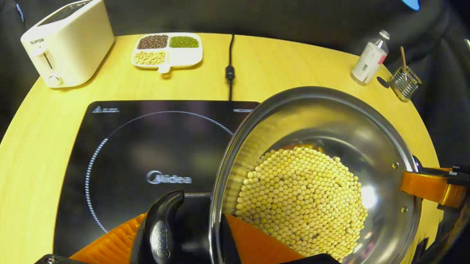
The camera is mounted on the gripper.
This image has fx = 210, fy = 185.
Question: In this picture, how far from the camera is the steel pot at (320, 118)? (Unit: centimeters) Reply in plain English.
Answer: 21.5 cm.

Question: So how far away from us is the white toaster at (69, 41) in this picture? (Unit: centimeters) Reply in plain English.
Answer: 23.4 cm or so.

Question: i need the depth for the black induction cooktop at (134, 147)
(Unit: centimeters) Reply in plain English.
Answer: 22.6 cm from the camera.

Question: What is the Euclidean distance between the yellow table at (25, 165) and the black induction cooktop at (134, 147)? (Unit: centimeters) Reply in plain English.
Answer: Estimated: 23.0 cm.

